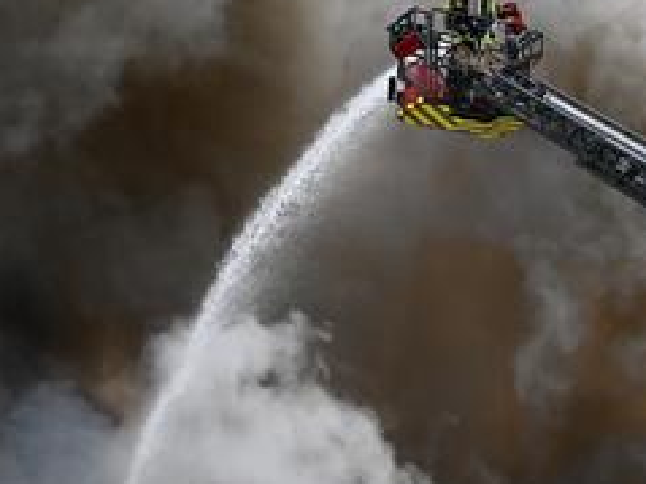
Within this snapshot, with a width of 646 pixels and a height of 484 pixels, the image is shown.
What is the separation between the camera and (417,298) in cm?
5708

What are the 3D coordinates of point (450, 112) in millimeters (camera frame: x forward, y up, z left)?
(25637, 1667, -1627)

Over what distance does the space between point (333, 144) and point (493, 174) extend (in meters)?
9.98

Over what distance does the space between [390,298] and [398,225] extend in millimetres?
2362

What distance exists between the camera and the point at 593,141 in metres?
23.3

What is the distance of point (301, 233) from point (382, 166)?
2.91 m

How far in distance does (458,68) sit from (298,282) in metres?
30.1

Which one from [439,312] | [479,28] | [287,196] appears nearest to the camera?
[479,28]

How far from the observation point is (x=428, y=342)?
57236 mm

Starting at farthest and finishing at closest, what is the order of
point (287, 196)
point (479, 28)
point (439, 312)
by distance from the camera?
point (439, 312), point (287, 196), point (479, 28)

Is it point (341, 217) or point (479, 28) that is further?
point (341, 217)

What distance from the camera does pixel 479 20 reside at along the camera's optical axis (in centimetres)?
2527

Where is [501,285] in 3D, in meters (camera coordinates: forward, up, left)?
(57.95, -1.26, -5.17)

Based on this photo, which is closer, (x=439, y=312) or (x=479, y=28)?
(x=479, y=28)

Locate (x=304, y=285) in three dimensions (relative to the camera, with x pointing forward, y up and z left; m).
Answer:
(55.29, -1.19, 0.51)

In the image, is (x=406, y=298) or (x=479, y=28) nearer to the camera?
(x=479, y=28)

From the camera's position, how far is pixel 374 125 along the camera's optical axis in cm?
5449

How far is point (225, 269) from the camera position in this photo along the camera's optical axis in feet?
170

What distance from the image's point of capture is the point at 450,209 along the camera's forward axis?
55737 mm

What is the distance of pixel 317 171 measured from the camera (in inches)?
1968

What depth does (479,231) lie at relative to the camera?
56.1 m

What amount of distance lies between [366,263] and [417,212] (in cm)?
201

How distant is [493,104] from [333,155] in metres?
24.9
